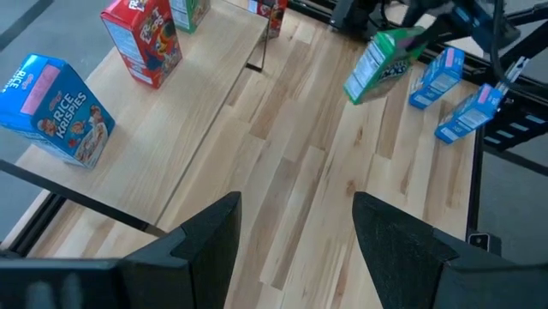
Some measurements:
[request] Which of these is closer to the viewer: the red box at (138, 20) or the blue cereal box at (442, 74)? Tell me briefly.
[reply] Closer: the red box
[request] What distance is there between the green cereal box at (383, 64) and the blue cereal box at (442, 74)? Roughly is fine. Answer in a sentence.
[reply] It's about 0.25 metres.
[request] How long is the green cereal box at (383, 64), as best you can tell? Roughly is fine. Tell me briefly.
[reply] About 0.13 metres, I think.
